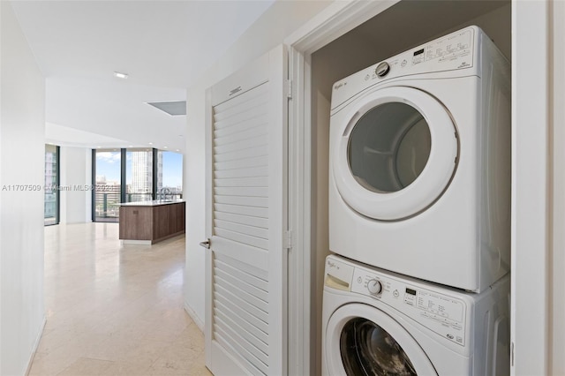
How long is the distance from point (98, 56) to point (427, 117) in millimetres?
2540

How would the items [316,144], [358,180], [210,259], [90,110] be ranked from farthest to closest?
[90,110]
[210,259]
[316,144]
[358,180]

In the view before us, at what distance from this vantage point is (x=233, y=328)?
1.81 metres

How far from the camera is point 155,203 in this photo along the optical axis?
6.91 meters

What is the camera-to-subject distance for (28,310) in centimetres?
210

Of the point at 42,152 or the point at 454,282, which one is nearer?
the point at 454,282

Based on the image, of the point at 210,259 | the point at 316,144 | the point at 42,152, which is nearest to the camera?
the point at 316,144

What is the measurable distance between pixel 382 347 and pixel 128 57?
269 cm

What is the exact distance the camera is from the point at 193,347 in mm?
2385

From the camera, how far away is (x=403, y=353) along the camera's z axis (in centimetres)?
119

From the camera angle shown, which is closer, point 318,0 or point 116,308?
point 318,0

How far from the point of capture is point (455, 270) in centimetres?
96

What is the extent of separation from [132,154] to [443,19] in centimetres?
991

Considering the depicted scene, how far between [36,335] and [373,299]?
2.69 meters

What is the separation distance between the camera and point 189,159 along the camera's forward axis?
301 centimetres

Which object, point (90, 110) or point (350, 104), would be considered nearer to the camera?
point (350, 104)

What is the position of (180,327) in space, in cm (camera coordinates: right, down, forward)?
(-92, 127, 269)

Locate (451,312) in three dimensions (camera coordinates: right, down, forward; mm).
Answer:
(533, 394, 938)

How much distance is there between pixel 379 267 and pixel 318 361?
749 millimetres

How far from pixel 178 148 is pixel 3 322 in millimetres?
7844

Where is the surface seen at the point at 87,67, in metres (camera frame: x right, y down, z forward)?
(-1.72, -1.06, 2.62)

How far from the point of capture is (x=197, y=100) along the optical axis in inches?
116

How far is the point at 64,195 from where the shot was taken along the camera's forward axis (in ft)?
30.3
